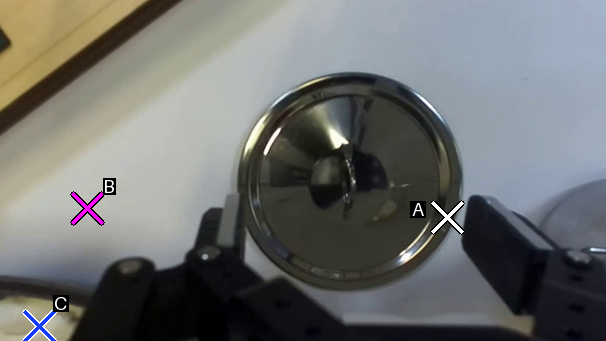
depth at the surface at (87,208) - 20.8 centimetres
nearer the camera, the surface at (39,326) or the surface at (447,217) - the surface at (39,326)
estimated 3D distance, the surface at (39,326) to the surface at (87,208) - 5.7 centimetres
